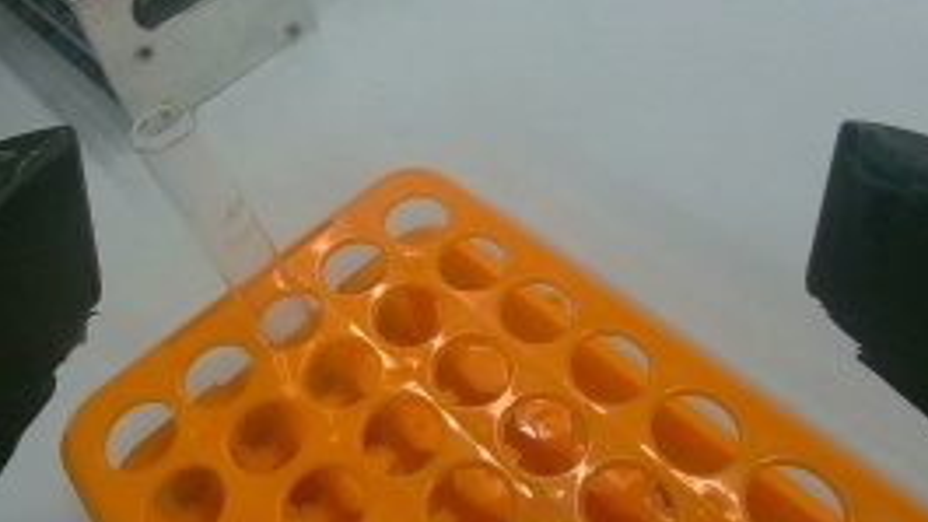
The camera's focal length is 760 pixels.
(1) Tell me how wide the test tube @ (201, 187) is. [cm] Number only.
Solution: 1.2
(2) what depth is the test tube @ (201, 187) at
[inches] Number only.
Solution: 6.2
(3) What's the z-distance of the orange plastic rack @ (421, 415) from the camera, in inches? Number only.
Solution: 6.9
